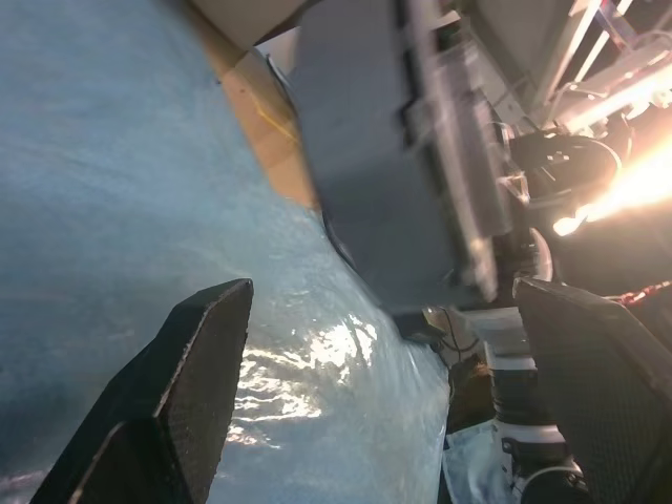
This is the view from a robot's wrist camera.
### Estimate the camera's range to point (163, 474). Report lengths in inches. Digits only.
2.4

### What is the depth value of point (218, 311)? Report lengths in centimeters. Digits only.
8.2

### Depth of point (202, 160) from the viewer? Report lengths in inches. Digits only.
12.9

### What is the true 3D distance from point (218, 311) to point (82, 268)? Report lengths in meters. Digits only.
0.115

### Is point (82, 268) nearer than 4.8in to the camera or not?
No.

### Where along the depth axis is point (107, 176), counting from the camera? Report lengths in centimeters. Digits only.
21.1

